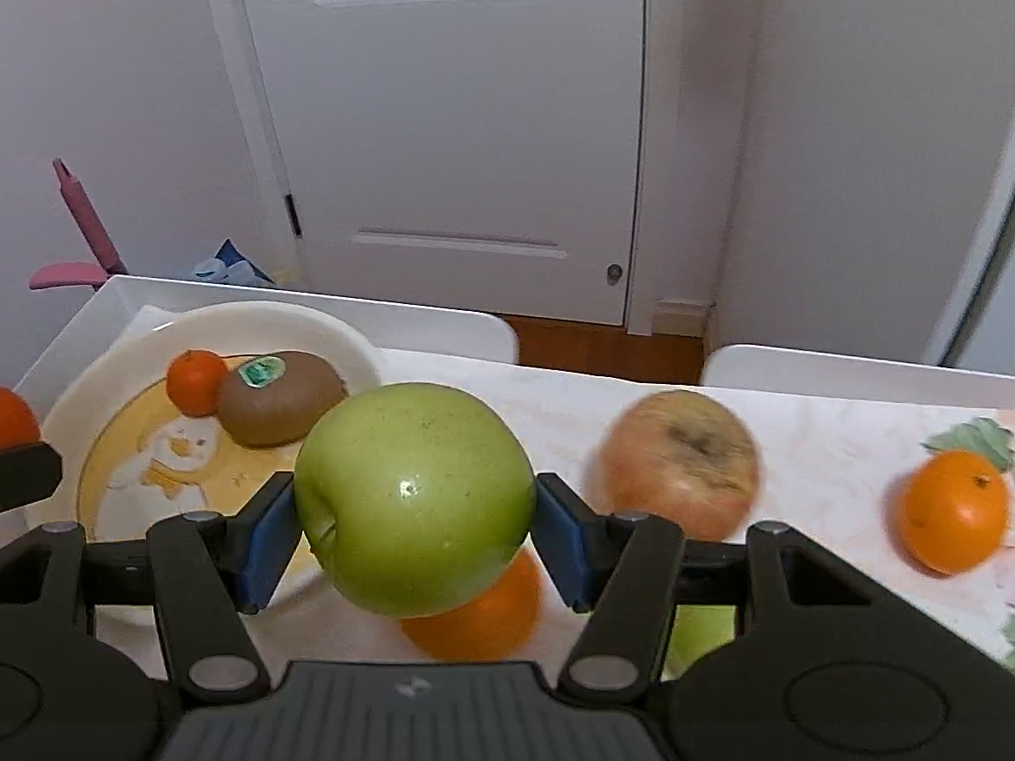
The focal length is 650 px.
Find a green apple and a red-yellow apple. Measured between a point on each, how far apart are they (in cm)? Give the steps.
Green apple: pixel (416, 497), depth ≈ 11.3 cm
Red-yellow apple: pixel (679, 461), depth ≈ 22.9 cm
Offset in the image plane ≈ 10.3 cm
Depth offset = 22.9 - 11.3 = 11.6 cm
Total distance = √(offset in the image plane² + depth offset²) = √(10.3² + 11.6²) = 15.5 cm
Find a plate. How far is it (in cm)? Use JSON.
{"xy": [71, 406], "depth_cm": 33.2}
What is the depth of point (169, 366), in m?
0.343
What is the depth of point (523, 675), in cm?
5.6
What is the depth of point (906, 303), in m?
0.380
